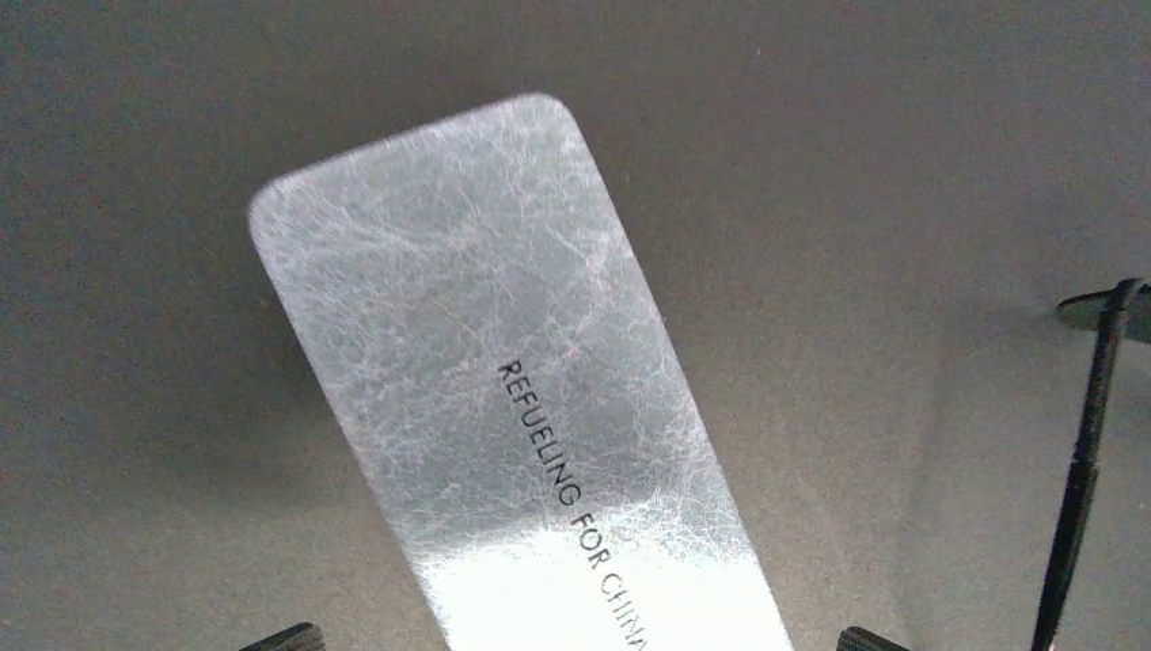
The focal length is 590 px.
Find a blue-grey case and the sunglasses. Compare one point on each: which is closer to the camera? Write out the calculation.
Blue-grey case: pixel (489, 395), depth ≈ 11.3 cm
Sunglasses: pixel (1083, 474), depth ≈ 15.5 cm
Comparison: 11.3 < 15.5
Closer to the camera: blue-grey case
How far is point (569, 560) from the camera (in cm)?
11.7
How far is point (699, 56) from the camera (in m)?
0.160
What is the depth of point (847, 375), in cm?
17.3
